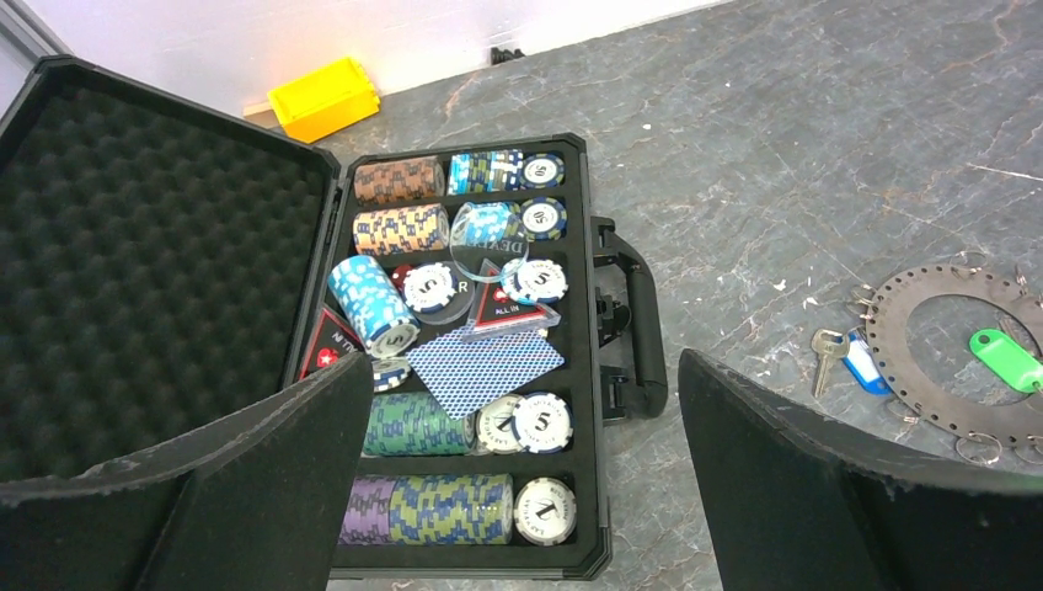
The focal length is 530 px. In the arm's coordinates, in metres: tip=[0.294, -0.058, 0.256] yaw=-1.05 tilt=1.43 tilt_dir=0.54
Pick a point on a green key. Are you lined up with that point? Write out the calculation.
Green key: pixel (1001, 353)
Where the gripper would land if lowered vertically: (569, 499)
Gap right in the picture ≈ 0.302 m
Gap up in the picture ≈ 0.092 m
Picture right, in the arm's axes = (cos(yaw), sin(yaw)) = (cos(-1.05), sin(-1.05)) = (0.498, -0.867)
Picture up, in the arm's axes = (-sin(yaw), cos(yaw)) = (0.867, 0.498)
Move = gap right × picture right + gap up × picture up = 0.302 × (0.498, -0.867) + 0.092 × (0.867, 0.498) = (0.230, -0.216) m
New position = tip + move = (0.294, -0.058) + (0.230, -0.216) = (0.524, -0.274) m
Distance to move = √(0.230² + (-0.216)²) = 0.316 m
Lined up (within 0.02 m)? 0.316 ≥ 0.02, so no
